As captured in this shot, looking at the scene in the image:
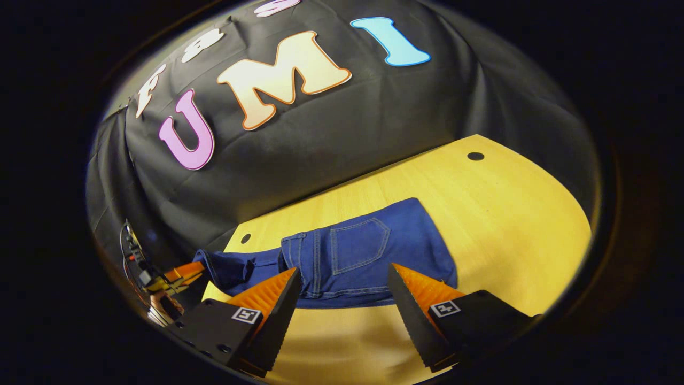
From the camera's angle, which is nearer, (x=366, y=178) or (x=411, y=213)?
(x=411, y=213)

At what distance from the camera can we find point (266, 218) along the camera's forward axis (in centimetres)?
58.3

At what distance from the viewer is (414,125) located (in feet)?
1.480

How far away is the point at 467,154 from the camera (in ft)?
1.385

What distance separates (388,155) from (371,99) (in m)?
0.205

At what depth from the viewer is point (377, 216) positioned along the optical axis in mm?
355

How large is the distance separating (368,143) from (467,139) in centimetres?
39.6

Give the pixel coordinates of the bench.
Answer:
(507,224)

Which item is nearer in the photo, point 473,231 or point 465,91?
point 473,231

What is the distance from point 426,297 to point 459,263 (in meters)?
0.183

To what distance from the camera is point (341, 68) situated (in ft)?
1.106

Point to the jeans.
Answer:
[363, 256]

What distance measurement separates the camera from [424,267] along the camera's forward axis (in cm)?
21.8

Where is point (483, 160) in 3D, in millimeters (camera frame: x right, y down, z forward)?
(415, -123, 366)

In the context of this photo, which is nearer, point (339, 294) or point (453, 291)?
point (453, 291)

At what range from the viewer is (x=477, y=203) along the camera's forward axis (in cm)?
27.7

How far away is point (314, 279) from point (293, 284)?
18.0cm

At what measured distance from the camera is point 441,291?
0.086 metres

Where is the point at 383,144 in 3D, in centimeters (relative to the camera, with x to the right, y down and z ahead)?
(12.5, -18.0, 48.9)
